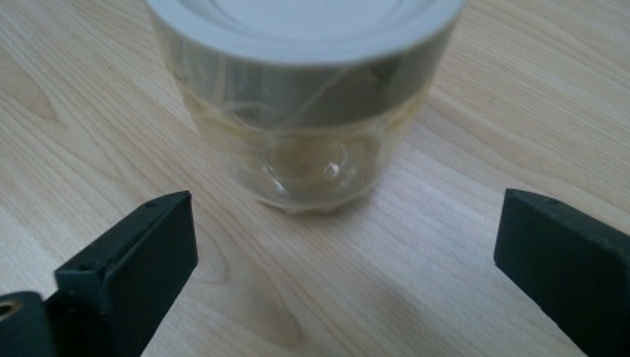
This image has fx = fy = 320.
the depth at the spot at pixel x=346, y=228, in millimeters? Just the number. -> 137
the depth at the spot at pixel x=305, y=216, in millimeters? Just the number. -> 139
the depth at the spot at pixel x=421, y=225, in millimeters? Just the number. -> 139
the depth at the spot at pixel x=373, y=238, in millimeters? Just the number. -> 136
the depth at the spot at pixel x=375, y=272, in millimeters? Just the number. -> 130
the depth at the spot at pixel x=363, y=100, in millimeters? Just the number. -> 68
